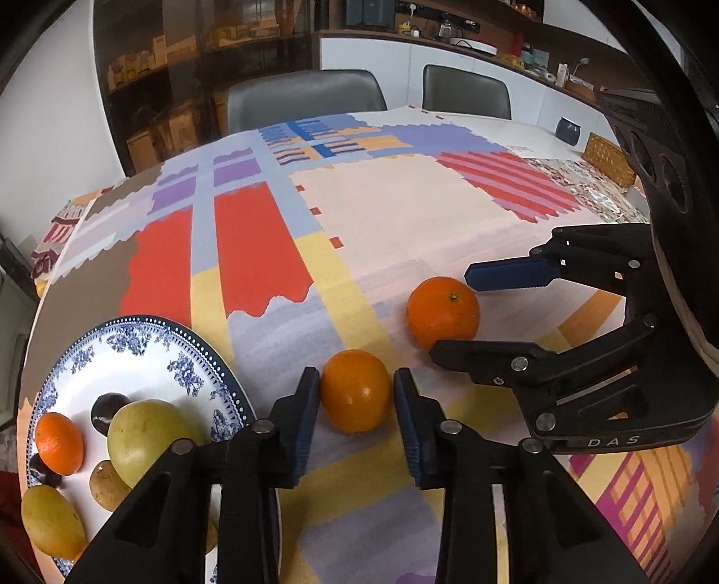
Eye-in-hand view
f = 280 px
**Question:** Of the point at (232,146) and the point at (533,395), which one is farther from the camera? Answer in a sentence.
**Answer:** I'd go with the point at (232,146).

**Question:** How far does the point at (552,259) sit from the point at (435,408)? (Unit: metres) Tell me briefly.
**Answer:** Around 0.107 meters.

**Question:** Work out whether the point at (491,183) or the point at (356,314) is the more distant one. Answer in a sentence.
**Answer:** It would be the point at (491,183).

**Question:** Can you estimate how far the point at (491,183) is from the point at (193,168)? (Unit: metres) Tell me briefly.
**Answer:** Straight line: 0.413 meters.

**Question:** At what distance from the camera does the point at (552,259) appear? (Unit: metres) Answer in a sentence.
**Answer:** It's 0.123 meters away.

